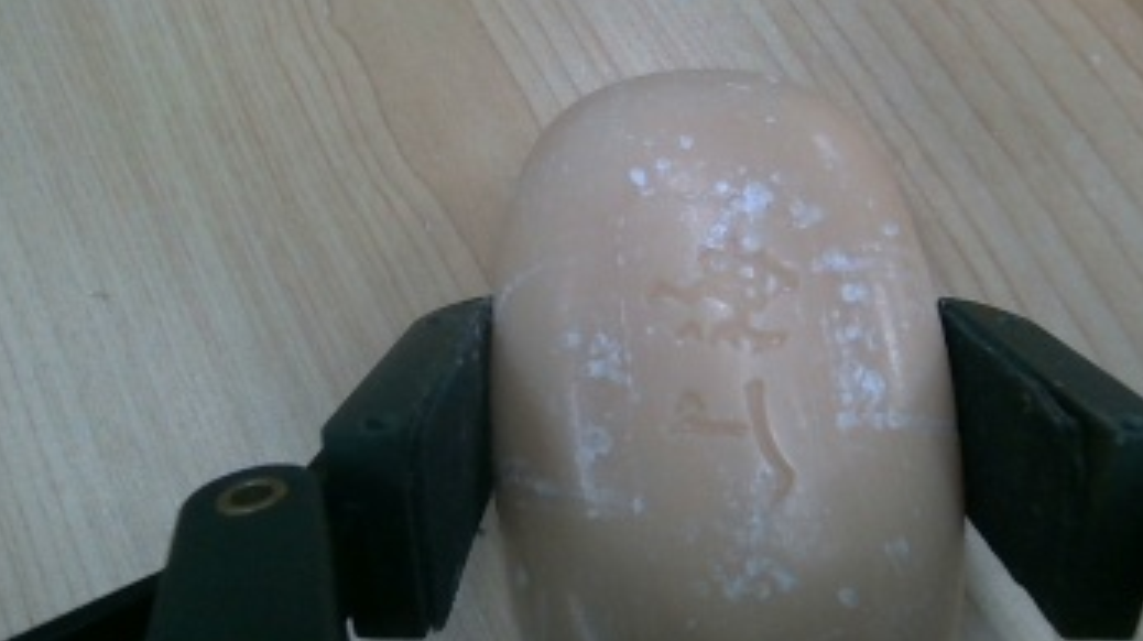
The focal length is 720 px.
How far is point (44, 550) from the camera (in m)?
0.102
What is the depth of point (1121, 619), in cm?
6.7
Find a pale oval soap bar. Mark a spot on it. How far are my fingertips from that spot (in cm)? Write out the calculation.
Where the fingertips would meet: pixel (716, 355), depth: about 11.2 cm
Pale oval soap bar: pixel (731, 480), depth: about 6.8 cm
Forward = object depth - fingertip depth = 6.8 - 11.2 = -4.4 cm
Right of the fingertips: about -0.2 cm
Down from the fingertips: about 0.9 cm
Distance = sqrt(forward^2 + right^2 + down^2) = sqrt((-4.4)^2 + (-0.2)^2 + 0.9^2) = 4.5 cm
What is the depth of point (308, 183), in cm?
11.8
